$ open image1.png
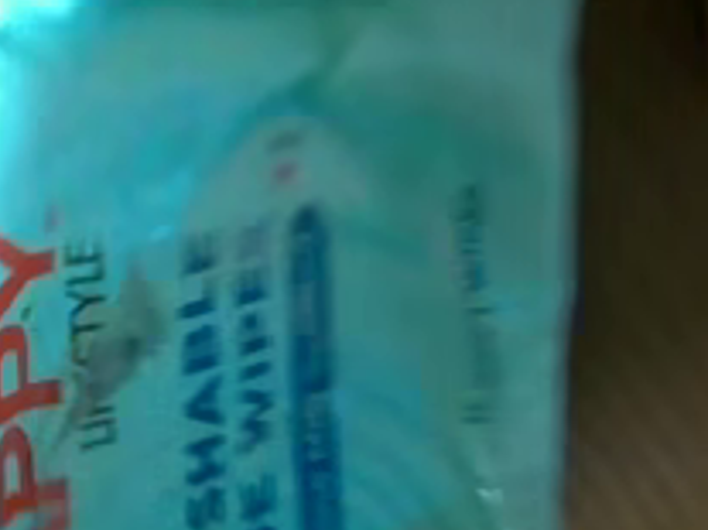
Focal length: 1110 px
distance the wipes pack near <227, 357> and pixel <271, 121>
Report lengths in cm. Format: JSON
{"value_cm": 1.8}

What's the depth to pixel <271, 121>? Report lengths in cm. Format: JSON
{"value_cm": 8.6}

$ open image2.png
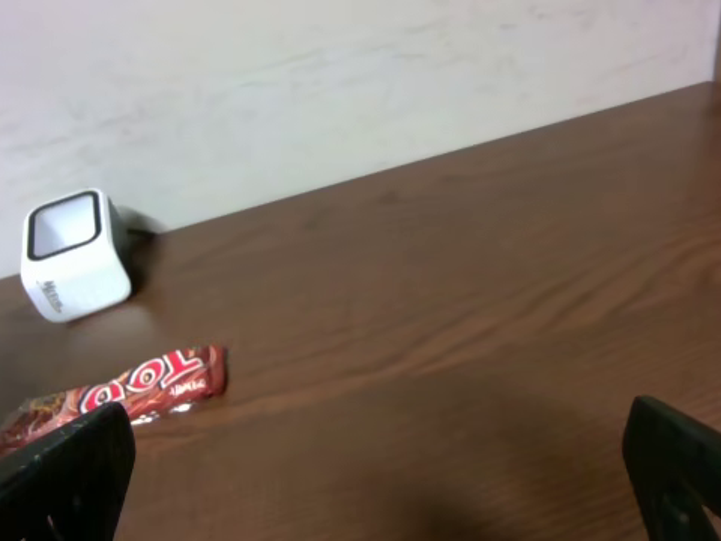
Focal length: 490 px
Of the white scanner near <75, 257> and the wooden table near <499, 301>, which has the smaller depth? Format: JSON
{"value": "wooden table"}

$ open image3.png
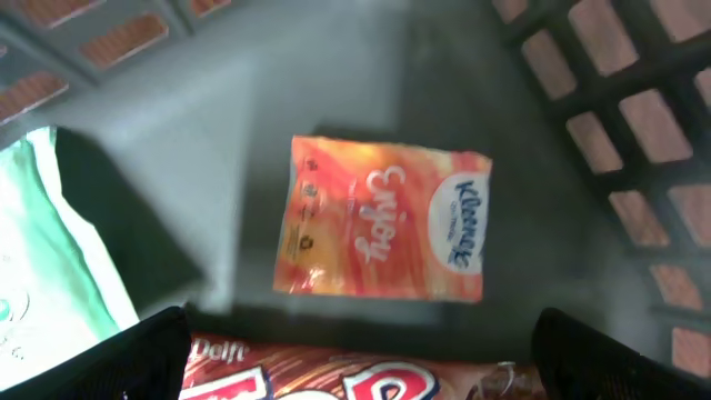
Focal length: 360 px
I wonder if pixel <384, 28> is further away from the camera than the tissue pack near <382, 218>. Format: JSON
{"value": true}

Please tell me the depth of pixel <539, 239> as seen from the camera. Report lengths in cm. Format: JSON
{"value_cm": 15.8}

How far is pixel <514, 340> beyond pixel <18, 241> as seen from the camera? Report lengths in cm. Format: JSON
{"value_cm": 4.6}

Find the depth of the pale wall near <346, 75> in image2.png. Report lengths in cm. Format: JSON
{"value_cm": 54.3}

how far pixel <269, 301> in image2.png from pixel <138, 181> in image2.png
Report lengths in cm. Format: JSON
{"value_cm": 26.3}

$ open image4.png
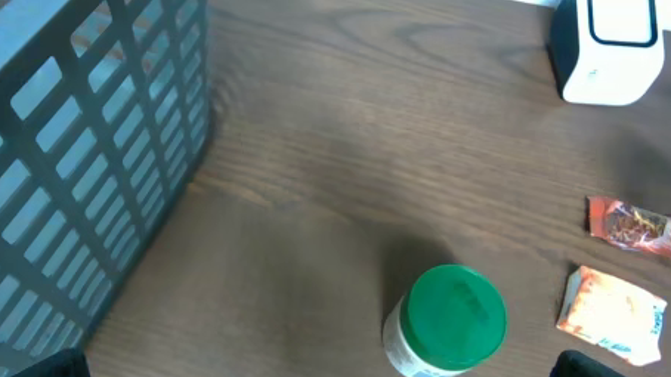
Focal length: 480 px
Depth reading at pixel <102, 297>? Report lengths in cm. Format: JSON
{"value_cm": 32.8}

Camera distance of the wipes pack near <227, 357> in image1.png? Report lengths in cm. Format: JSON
{"value_cm": 8.4}

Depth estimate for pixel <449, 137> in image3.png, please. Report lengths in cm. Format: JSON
{"value_cm": 15.4}

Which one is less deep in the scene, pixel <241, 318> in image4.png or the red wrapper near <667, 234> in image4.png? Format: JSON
{"value": "pixel <241, 318> in image4.png"}

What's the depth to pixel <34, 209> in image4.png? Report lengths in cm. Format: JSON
{"value_cm": 20.4}

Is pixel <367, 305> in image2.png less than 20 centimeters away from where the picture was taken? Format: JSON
{"value": false}

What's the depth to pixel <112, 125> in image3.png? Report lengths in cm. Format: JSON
{"value_cm": 13.2}

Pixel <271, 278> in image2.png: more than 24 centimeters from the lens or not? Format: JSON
{"value": true}

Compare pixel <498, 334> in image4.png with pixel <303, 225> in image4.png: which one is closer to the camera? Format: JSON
{"value": "pixel <498, 334> in image4.png"}

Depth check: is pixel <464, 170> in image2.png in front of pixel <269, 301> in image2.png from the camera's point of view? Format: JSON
{"value": false}

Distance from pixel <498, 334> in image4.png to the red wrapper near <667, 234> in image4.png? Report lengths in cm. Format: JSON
{"value_cm": 23.5}

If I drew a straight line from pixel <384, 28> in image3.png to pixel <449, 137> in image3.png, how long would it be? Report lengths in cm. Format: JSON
{"value_cm": 5.3}

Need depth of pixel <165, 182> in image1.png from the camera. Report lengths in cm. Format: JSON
{"value_cm": 8.2}

